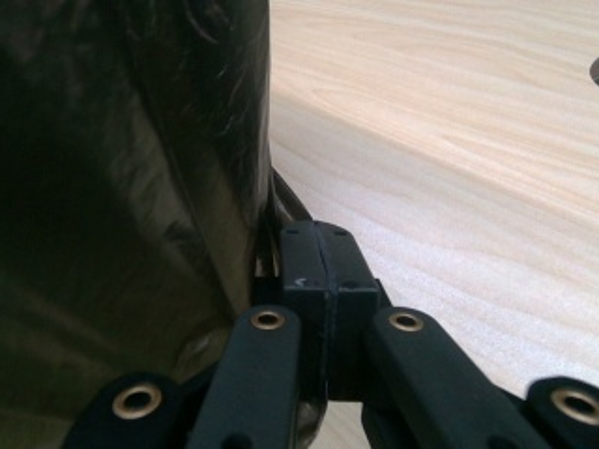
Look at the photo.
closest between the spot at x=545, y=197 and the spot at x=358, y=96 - the spot at x=545, y=197
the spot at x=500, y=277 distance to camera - 17.9 centimetres
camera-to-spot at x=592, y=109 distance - 22.5 centimetres
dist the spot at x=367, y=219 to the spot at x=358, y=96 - 10.4 centimetres
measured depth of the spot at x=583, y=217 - 18.8 centimetres
